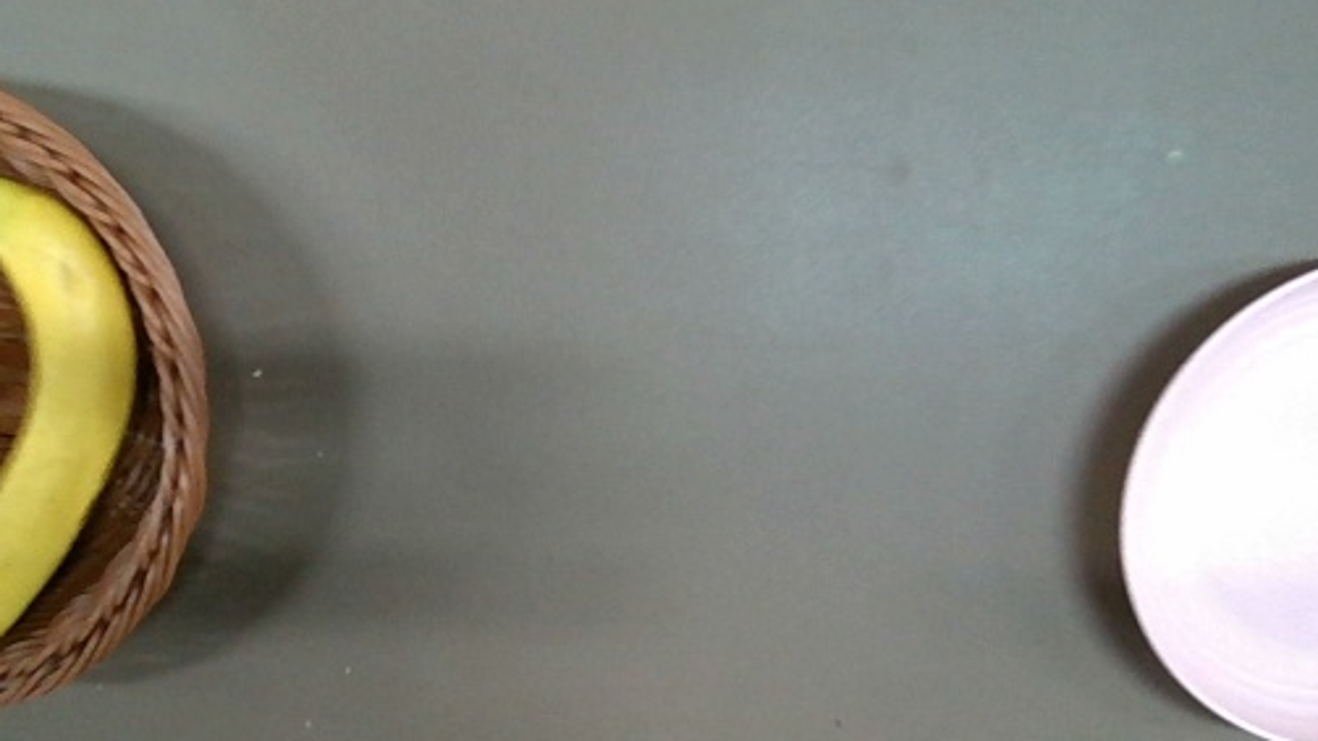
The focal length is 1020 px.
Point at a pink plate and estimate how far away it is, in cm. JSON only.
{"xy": [1253, 475], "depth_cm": 39.3}
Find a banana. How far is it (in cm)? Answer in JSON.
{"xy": [24, 522], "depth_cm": 36.5}
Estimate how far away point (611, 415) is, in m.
0.419
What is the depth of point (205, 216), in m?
0.416
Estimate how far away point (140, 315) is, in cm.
38.0
